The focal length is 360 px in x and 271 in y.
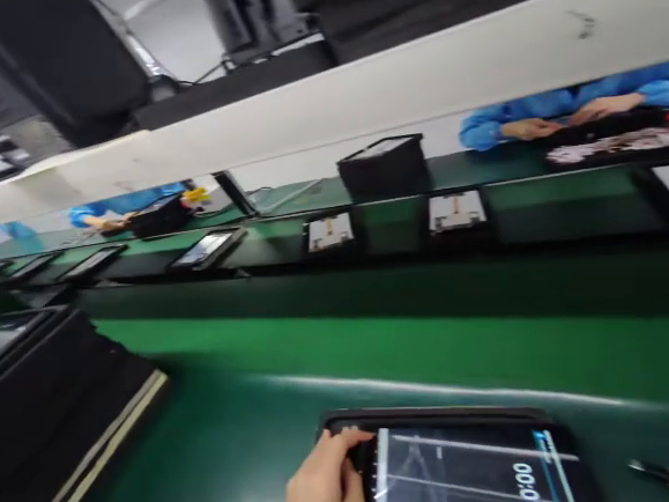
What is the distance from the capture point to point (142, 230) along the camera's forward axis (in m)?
1.412

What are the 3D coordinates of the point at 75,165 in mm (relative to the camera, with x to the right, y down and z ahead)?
(-218, -96, 292)

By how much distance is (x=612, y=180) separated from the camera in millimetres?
718

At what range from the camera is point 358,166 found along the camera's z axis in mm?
971

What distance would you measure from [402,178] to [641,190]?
46.9 centimetres

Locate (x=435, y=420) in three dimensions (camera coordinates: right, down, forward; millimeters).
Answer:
(109, 243, 415)

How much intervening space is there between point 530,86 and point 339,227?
2.395 ft

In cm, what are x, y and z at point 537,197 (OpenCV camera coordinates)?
(42.0, -14.9, 75.0)

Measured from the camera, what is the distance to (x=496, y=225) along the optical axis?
0.705 metres

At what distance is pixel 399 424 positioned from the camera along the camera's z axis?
42.4 cm

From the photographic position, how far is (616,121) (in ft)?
3.009

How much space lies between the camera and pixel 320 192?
1.210 m

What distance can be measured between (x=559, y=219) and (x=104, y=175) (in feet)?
2.321

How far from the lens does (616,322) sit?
0.448 meters

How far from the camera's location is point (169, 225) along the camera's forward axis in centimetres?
143.0
